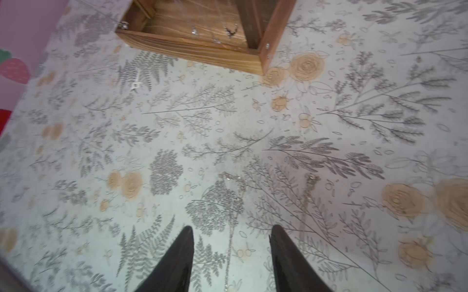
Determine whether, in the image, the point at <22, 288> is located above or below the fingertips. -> The point at <22, 288> appears below the fingertips in the image.
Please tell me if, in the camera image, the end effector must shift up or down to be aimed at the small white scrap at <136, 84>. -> Go up.
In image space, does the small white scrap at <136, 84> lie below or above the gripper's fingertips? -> The small white scrap at <136, 84> appears above the gripper's fingertips in the 2D image.
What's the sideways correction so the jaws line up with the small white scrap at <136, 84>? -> 16.5 cm to the left, more or less.
